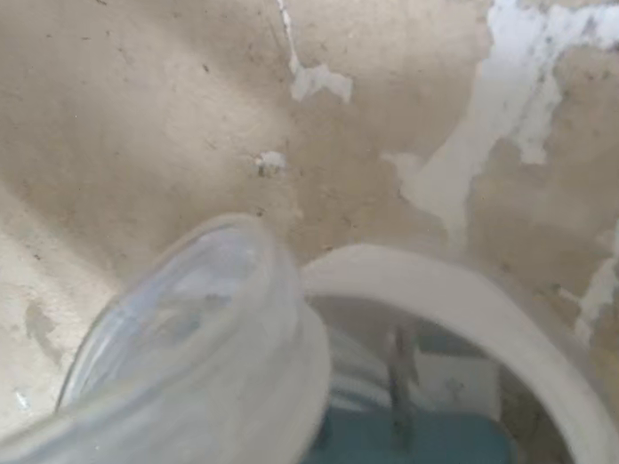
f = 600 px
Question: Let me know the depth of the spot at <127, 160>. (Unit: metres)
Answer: 0.159 metres

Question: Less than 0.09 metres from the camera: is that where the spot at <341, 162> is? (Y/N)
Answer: N

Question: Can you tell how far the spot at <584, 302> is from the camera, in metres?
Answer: 0.095 metres

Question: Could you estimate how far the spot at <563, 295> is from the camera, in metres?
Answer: 0.096 metres

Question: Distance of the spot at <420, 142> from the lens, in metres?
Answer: 0.107 metres

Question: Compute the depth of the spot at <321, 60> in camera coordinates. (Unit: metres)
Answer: 0.117 metres

